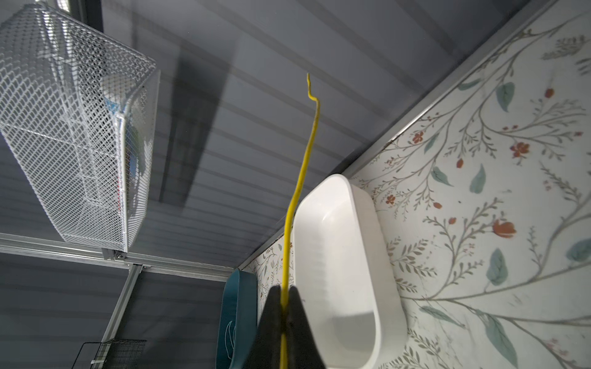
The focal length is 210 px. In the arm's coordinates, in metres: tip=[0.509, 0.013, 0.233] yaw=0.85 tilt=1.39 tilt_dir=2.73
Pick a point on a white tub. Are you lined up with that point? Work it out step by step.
White tub: at (345, 283)
Spot straight below the gripper: (503, 336)
Gap right in the image: about -0.167 m
Gap up in the image: about 0.087 m
Image right, in the arm's axes = (cos(yaw), sin(yaw)) = (cos(0.85), sin(0.85)) = (0.660, 0.751)
Image up, in the arm's axes = (-sin(yaw), cos(yaw)) = (-0.751, 0.660)
Move = gap right * image right + gap up * image up = -0.167 * (0.660, 0.751) + 0.087 * (-0.751, 0.660) = (-0.176, -0.068) m
Goal = tip + move = (0.509, 0.013) + (-0.176, -0.068) = (0.333, -0.055) m
Length of the move = sqrt((-0.176)^2 + (-0.068)^2) = 0.189 m
Lined up (within 0.02 m)? 0.189 >= 0.02, so no
